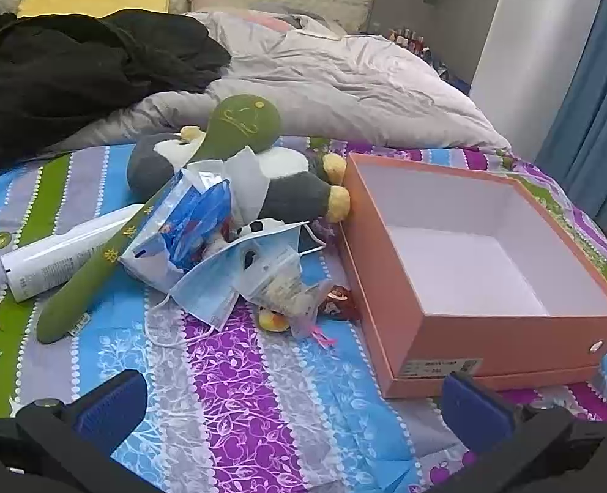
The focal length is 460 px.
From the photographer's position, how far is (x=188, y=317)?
0.495 metres

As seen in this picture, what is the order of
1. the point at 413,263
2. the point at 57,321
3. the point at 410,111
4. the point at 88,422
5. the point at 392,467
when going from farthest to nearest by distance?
the point at 410,111, the point at 413,263, the point at 57,321, the point at 392,467, the point at 88,422

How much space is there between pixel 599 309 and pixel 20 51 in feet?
3.300

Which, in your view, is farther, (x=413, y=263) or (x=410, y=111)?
(x=410, y=111)

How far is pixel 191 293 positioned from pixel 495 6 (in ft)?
6.629

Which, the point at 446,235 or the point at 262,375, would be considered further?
the point at 446,235

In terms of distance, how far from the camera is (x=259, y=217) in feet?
1.913

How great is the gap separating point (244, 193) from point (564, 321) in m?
0.402

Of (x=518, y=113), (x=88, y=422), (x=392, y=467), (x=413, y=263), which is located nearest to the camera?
(x=88, y=422)

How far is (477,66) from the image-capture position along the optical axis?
6.455 feet

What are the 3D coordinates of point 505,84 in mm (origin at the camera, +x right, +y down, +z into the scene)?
(1028, -835, 2080)

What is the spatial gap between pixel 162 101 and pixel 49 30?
27.3 centimetres

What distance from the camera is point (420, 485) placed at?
0.378m

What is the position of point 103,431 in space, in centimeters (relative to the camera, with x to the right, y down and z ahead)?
(-5.1, 4.7, 10.2)

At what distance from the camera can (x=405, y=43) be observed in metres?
2.132

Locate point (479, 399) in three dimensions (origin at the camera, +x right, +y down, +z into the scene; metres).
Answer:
(0.047, 0.040, 0.111)

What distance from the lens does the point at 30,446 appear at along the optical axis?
73mm

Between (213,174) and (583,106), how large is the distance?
8.012 ft

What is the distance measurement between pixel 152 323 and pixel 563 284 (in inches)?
21.78

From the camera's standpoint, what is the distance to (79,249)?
1.608ft

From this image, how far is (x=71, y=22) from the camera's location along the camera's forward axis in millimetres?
704

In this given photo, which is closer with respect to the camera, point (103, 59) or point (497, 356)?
point (497, 356)

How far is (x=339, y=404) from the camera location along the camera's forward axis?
0.434 meters
